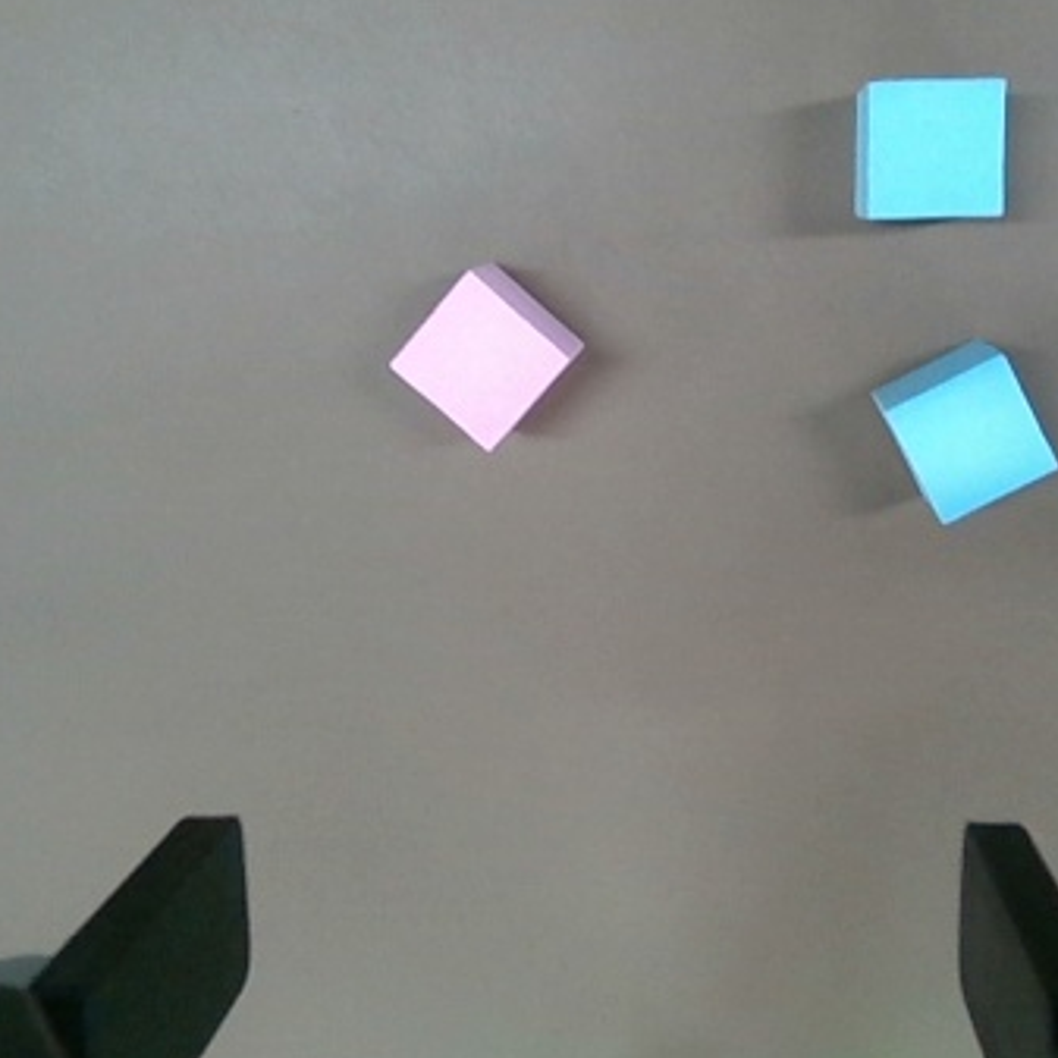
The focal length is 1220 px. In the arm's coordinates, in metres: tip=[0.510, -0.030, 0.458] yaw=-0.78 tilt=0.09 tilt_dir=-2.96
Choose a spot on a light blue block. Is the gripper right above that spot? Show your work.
Light blue block: pixel (959, 412)
Spot straight below the gripper: (703, 411)
Error right in the image ≈ 0.119 m
Error up in the image ≈ 0.006 m
Image right, in the arm's axes = (cos(yaw), sin(yaw)) = (cos(-0.78), sin(-0.78)) = (0.711, -0.703)
Image up, in the arm's axes = (-sin(yaw), cos(yaw)) = (0.703, 0.711)
Move = error right × image right + error up × image up = 0.119 × (0.711, -0.703) + 0.006 × (0.703, 0.711) = (0.089, -0.079) m
New position = tip + move = (0.510, -0.030) + (0.089, -0.079) = (0.599, -0.109) m
Distance to move = √(0.089² + (-0.079)²) = 0.119 m
Lined up (within 0.02 m)? 0.119 ≥ 0.02, so no
